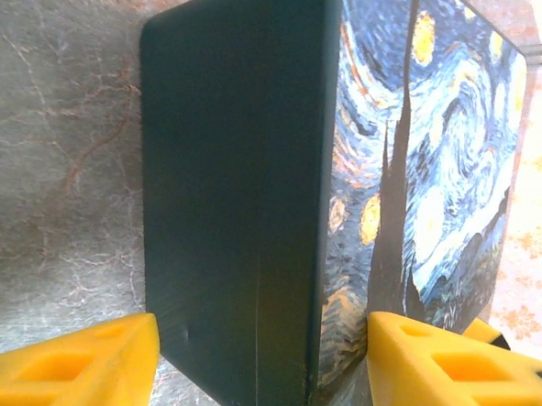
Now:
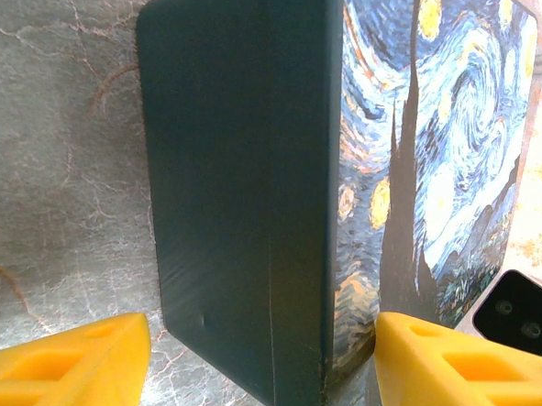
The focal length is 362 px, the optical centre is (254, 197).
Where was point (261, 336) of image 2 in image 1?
moved
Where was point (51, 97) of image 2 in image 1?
[22, 186]
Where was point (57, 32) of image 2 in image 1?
[23, 121]
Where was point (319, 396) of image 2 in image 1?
moved
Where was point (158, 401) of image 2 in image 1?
out of view
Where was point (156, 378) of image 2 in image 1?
out of view
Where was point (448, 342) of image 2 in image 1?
on the gripper
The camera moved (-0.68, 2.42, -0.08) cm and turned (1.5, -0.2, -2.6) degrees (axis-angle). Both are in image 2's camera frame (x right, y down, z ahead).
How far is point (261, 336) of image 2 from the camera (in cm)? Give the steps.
Match in image 1: it moved, so can't triangulate
Depth ≈ 8.6 cm
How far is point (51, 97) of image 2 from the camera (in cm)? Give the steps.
Match in image 1: (22, 186)
Lens distortion: small
Corrected for the turn = (22, 186) rotated by (-1.5, 0.2, 2.6) degrees = (24, 185)
Shift in y = 185 - 97 = 88 px
Pixels from centre = 185 - 197 = -12 px
Depth = (focal length · move down - pixels from centre · move ahead) / shift = (362 · 2.42 - (-12) · (-0.08)) / 88 = (876.04 - 0.96) / 88 = 875.08 / 88 = 9.9 cm
